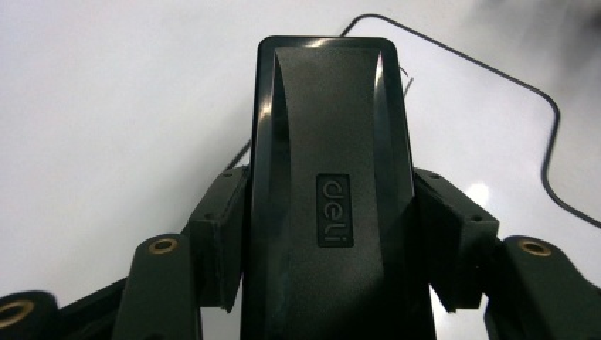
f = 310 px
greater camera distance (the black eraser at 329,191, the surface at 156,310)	The black eraser at 329,191
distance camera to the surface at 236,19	239 millimetres
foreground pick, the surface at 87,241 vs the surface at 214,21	The surface at 87,241
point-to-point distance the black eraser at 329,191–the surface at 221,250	31 millimetres
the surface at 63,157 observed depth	177 millimetres
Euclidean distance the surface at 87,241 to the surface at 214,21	176 millimetres
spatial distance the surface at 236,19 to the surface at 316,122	190 millimetres
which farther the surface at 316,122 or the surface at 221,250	The surface at 316,122
